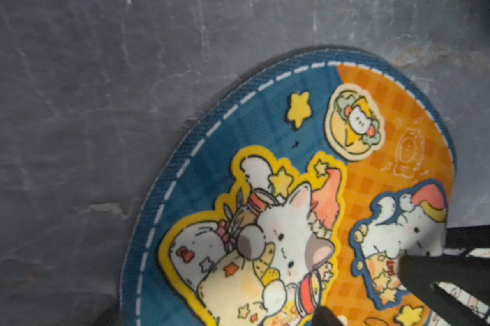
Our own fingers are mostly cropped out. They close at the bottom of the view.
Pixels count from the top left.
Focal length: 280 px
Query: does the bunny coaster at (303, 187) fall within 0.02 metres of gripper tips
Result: No.
